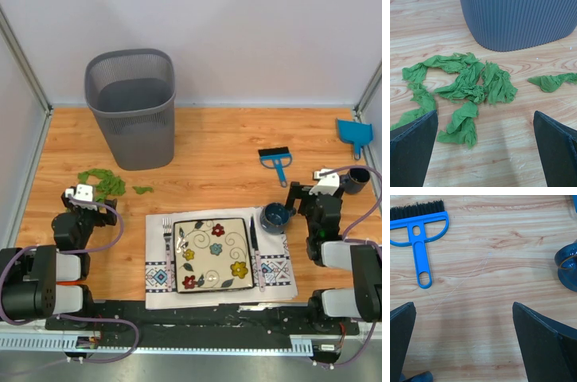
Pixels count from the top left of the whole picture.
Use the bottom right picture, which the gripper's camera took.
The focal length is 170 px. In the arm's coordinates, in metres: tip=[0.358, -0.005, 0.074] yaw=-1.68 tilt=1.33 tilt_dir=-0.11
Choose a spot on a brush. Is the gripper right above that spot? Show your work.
Brush: at (415, 224)
Where the gripper would land: (459, 324)
Gap right in the picture: about -0.071 m
Gap up in the picture: about 0.155 m
Picture right, in the arm's axes = (cos(yaw), sin(yaw)) = (cos(-1.68), sin(-1.68)) = (-0.109, -0.994)
Picture up, in the arm's axes = (-sin(yaw), cos(yaw)) = (0.994, -0.109)
Move = gap right * picture right + gap up * picture up = -0.071 * (-0.109, -0.994) + 0.155 * (0.994, -0.109) = (0.162, 0.054) m
New position = tip + move = (0.358, -0.005) + (0.162, 0.054) = (0.520, 0.049) m
Length of the move = sqrt(0.162^2 + 0.054^2) = 0.171 m
Lined up (within 0.02 m)? 0.171 >= 0.02, so no
